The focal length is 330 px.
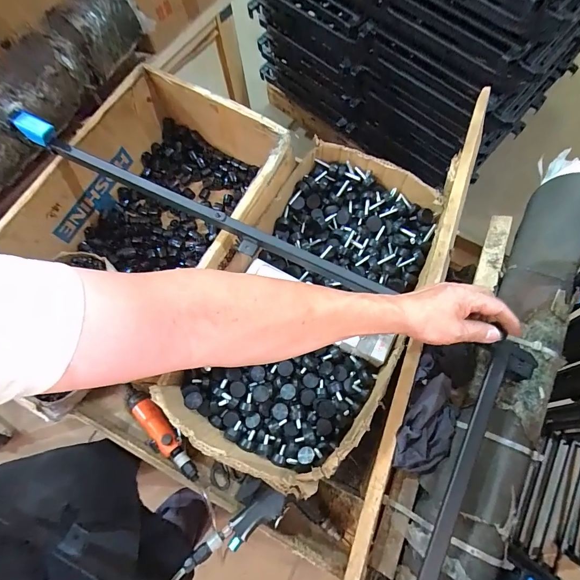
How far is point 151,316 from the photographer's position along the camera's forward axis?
11.13 inches

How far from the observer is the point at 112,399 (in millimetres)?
726

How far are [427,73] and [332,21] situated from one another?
1.642ft

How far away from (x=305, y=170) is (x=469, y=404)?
52.6 centimetres

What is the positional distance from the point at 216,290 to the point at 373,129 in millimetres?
1288

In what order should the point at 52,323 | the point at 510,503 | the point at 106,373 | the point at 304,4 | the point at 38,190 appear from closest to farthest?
the point at 52,323, the point at 106,373, the point at 510,503, the point at 38,190, the point at 304,4

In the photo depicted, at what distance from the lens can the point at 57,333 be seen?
0.231 metres

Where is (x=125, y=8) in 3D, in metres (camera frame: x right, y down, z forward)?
(-0.378, -0.649, 0.840)

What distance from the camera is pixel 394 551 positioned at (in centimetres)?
43.5

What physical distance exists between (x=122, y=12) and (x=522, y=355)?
1091 millimetres

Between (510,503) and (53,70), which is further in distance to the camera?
(53,70)

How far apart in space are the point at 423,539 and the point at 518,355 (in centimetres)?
27.8

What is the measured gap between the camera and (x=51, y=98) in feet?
2.367

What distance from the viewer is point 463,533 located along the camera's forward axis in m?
0.401

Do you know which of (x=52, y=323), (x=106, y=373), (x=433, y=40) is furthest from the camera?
(x=433, y=40)

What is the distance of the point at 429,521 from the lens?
1.374ft

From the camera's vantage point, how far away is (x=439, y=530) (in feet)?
1.280

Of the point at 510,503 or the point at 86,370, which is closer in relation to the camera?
the point at 86,370

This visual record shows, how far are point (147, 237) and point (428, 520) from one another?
725 mm

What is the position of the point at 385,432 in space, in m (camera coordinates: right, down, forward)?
(0.140, 0.208, 0.467)

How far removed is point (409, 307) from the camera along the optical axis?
0.398 m

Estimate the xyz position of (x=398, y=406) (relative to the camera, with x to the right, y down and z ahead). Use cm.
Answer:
(16.0, 17.2, 47.1)
